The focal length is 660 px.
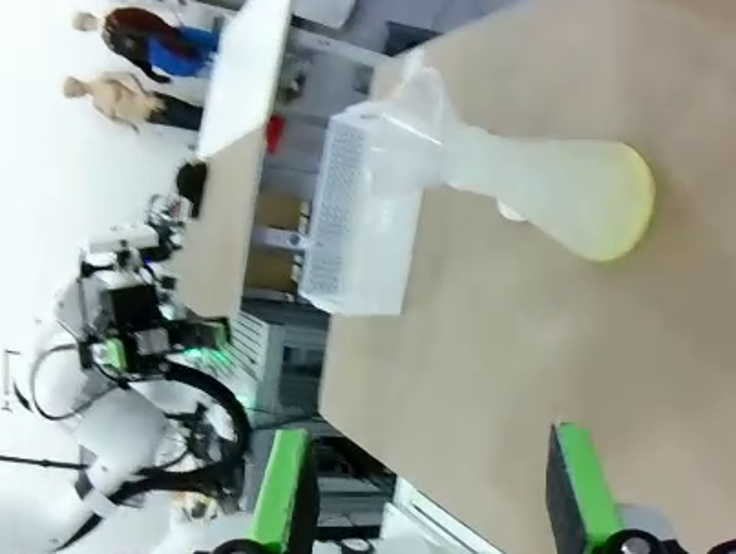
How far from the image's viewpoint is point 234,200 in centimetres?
197.8

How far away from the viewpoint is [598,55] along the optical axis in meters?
0.586

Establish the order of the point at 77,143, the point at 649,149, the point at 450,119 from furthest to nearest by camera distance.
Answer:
1. the point at 77,143
2. the point at 649,149
3. the point at 450,119

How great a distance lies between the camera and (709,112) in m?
0.459

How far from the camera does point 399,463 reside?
0.821m

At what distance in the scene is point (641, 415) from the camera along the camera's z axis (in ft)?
1.586

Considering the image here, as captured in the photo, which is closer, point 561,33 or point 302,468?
point 302,468

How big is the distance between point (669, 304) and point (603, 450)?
0.441 ft

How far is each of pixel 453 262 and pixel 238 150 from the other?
4.659ft

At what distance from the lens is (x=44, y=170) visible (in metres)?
3.851

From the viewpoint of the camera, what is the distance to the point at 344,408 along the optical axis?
994 mm

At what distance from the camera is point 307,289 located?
102.2 cm

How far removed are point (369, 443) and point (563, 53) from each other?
1.864 ft

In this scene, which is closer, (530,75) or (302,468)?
(302,468)

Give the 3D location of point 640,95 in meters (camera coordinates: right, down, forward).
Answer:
(0.236, -0.160, 0.531)

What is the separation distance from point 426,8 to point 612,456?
276.8 cm

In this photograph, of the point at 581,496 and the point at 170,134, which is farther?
the point at 170,134

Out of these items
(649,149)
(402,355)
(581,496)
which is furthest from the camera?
(402,355)

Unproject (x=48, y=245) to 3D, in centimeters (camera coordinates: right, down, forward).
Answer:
(-205.3, -20.8, 391.1)

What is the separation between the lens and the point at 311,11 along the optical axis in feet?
11.230

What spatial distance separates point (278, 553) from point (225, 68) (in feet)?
8.980

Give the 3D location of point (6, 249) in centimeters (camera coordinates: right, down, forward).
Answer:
(-231.7, -18.7, 380.3)

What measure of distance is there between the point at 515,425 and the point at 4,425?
13.824 ft
